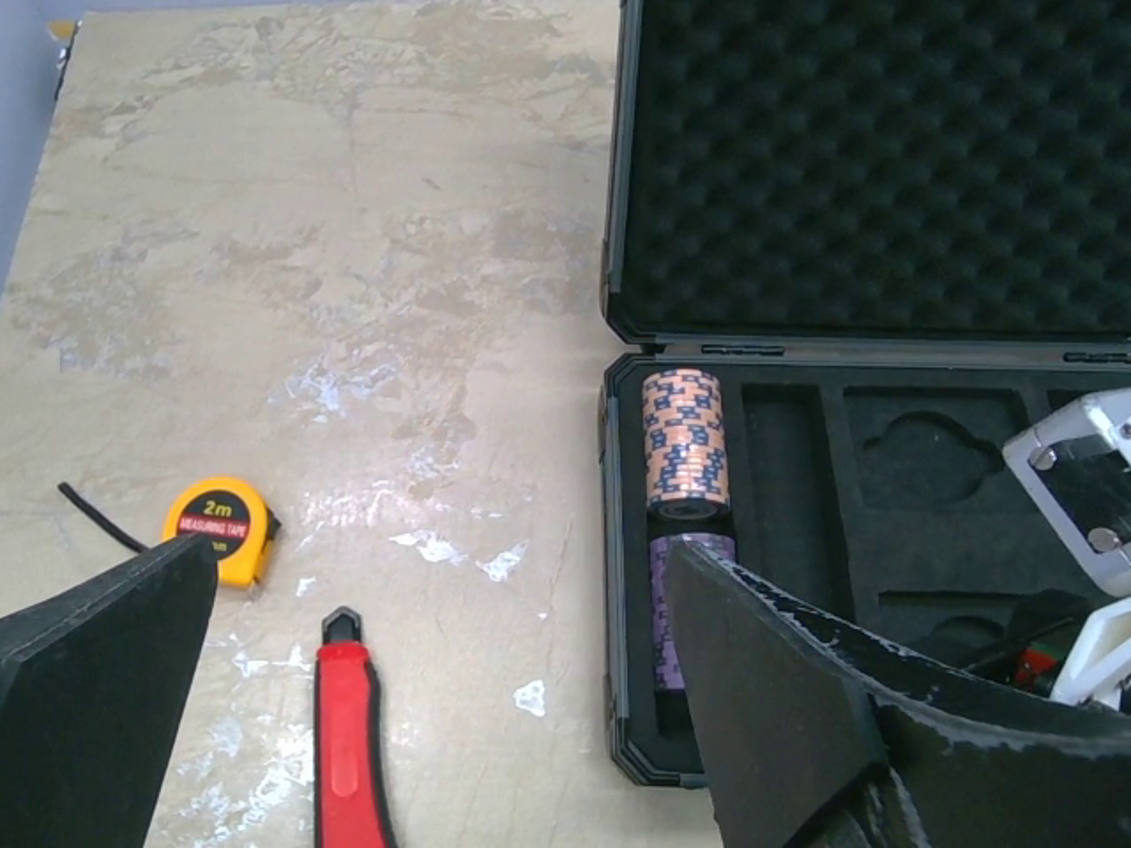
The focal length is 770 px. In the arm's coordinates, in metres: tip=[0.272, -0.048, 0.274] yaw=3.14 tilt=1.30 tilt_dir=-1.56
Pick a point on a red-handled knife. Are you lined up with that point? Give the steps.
Red-handled knife: pixel (349, 742)
Going straight down, the gripper lands at: (483, 706)
Error right in the picture ≈ -0.064 m
Error up in the picture ≈ -0.019 m
Picture right, in the arm's axes = (cos(yaw), sin(yaw)) = (cos(3.14), sin(3.14)) = (-1.000, 0.002)
Picture up, in the arm's axes = (-sin(yaw), cos(yaw)) = (-0.002, -1.000)
Move = error right × picture right + error up × picture up = -0.064 × (-1.000, 0.002) + (-0.019) × (-0.002, -1.000) = (0.064, 0.019) m
New position = tip + move = (0.272, -0.048) + (0.064, 0.019) = (0.336, -0.029) m
Distance to move = √(0.064² + 0.019²) = 0.067 m
Lined up (within 0.02 m)? 0.067 ≥ 0.02, so no
